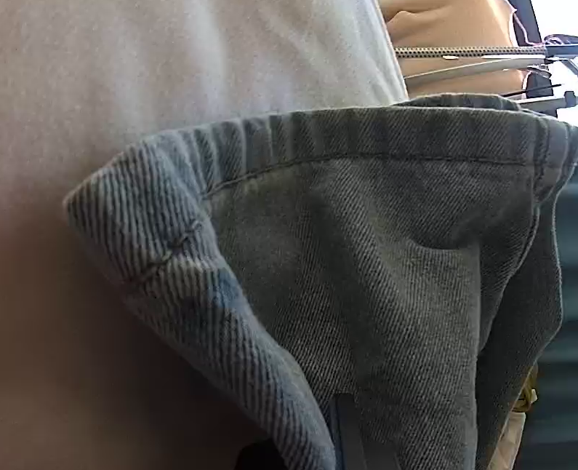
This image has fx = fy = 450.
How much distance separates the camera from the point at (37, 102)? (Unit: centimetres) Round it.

6 centimeters.

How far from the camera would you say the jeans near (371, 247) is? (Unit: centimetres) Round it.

12 centimeters.

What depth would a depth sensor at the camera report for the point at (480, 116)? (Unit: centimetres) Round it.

13 centimeters.

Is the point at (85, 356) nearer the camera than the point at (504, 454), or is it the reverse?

The point at (85, 356).

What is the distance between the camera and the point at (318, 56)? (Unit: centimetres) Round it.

15 centimeters.

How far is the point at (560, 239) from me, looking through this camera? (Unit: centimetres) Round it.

111 centimeters.

